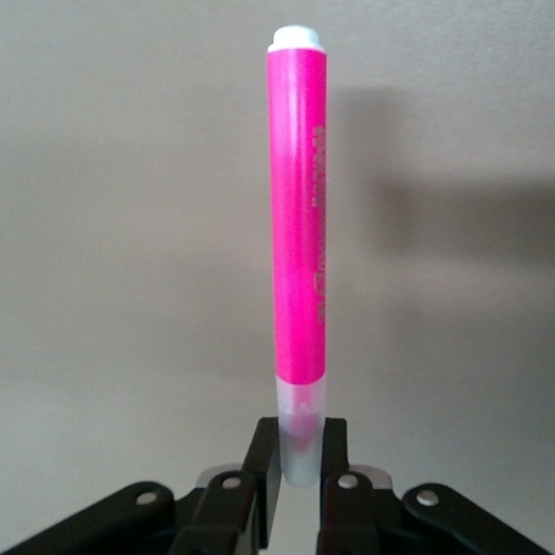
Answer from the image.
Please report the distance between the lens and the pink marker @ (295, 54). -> about 4.0 in
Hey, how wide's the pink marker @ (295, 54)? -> about 0.5 in
